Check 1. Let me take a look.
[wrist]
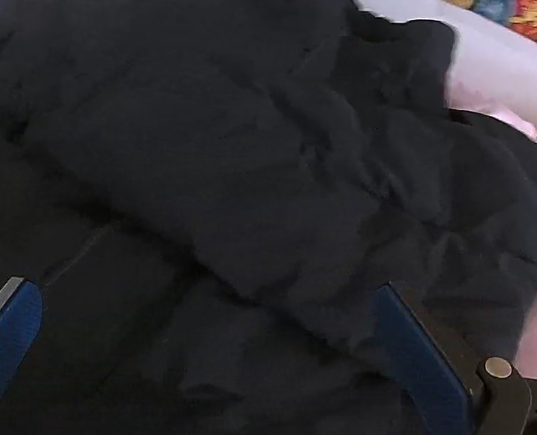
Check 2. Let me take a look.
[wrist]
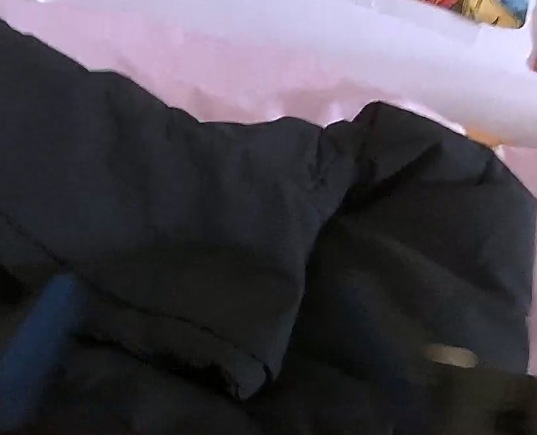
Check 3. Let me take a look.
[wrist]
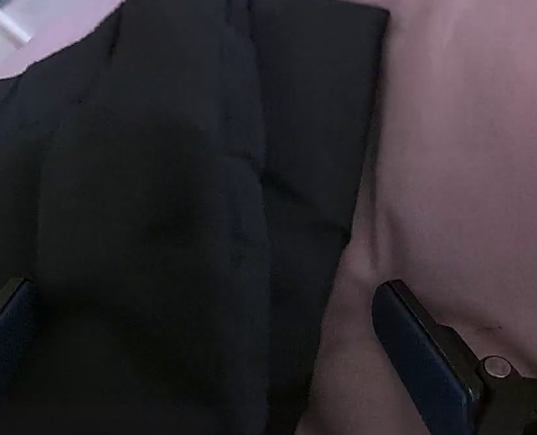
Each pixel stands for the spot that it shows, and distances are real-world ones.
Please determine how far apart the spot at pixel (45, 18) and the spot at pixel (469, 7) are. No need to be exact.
The actual distance between the spot at pixel (45, 18) and the spot at pixel (469, 7) is close to 22 inches.
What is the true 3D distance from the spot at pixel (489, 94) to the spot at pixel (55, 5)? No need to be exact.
The spot at pixel (55, 5) lies at a distance from the spot at pixel (489, 94) of about 21 inches.
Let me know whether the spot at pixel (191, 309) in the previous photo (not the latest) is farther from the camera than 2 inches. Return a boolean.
True
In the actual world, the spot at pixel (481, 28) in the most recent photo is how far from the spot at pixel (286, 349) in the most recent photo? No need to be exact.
In the real scene, the spot at pixel (481, 28) in the most recent photo and the spot at pixel (286, 349) in the most recent photo are separated by 4 inches, point to point.
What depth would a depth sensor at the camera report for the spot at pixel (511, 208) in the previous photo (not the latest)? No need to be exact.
The z-distance from the camera to the spot at pixel (511, 208) in the previous photo (not the latest) is 6 inches.
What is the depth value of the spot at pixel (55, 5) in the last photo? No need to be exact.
The camera is separated from the spot at pixel (55, 5) in the last photo by 17 inches.
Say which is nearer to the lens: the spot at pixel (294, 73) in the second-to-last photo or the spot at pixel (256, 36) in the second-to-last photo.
When the spot at pixel (294, 73) in the second-to-last photo and the spot at pixel (256, 36) in the second-to-last photo are compared by distance to the camera, the closer is the spot at pixel (294, 73) in the second-to-last photo.
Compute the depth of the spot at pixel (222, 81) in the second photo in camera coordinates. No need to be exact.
The estimated depth of the spot at pixel (222, 81) in the second photo from the camera is 11 inches.
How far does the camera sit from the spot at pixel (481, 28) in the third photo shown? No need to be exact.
Relative to the camera, the spot at pixel (481, 28) in the third photo shown sits at a depth of 3 inches.
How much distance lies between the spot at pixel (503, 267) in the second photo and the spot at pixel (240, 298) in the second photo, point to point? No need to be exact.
Measured point to point, the spot at pixel (503, 267) in the second photo and the spot at pixel (240, 298) in the second photo are 4 inches apart.
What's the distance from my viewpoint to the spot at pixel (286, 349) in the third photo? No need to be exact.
The estimated depth of the spot at pixel (286, 349) in the third photo from the camera is 4 inches.
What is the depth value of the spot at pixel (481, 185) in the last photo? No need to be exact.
As far as I can tell, the spot at pixel (481, 185) in the last photo is 3 inches from the camera.
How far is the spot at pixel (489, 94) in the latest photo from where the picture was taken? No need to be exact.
In camera coordinates, the spot at pixel (489, 94) in the latest photo has a depth of 3 inches.
